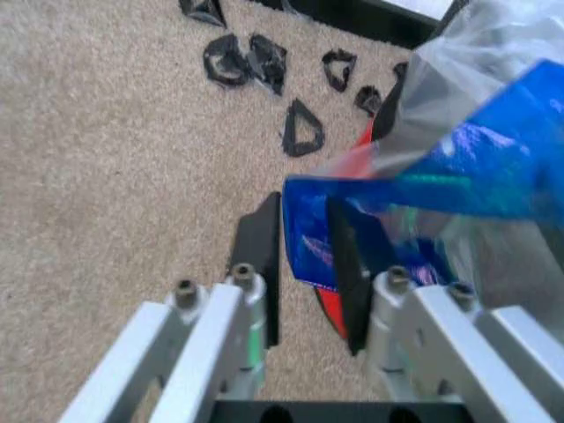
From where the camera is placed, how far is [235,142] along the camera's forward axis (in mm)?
368

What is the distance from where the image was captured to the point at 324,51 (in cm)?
44.4

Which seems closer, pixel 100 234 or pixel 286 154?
pixel 100 234

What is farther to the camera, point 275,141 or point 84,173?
point 275,141

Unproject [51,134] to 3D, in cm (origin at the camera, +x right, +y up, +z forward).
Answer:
(-24.9, 6.5, 30.5)

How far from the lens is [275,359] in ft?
1.04

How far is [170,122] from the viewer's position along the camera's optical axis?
0.35 meters

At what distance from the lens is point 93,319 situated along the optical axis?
0.912 ft

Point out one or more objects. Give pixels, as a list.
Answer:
- blue bag handle (308, 237)

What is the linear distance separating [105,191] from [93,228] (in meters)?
0.03

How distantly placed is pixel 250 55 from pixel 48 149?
0.837ft

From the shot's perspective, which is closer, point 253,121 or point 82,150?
point 82,150

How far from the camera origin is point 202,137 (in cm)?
35.6

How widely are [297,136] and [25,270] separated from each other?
0.32 m

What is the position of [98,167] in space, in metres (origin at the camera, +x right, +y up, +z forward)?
(-0.202, 0.039, 0.312)

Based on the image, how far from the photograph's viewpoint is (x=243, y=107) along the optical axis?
38.2 cm

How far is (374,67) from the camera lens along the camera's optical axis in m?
0.47

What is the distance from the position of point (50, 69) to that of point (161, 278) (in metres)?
0.22
